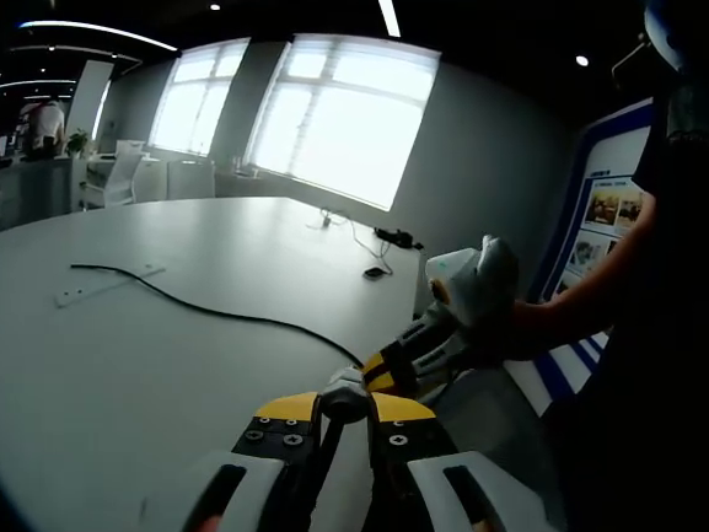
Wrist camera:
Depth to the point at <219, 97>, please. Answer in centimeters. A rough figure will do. Approx. 289 centimeters.
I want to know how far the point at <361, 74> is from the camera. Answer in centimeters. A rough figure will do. Approx. 229 centimeters.
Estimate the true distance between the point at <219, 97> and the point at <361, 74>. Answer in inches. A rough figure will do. Approx. 87 inches.
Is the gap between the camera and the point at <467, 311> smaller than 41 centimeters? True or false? True.
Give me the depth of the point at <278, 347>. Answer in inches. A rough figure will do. Approx. 17 inches.
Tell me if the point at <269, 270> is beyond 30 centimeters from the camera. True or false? True.
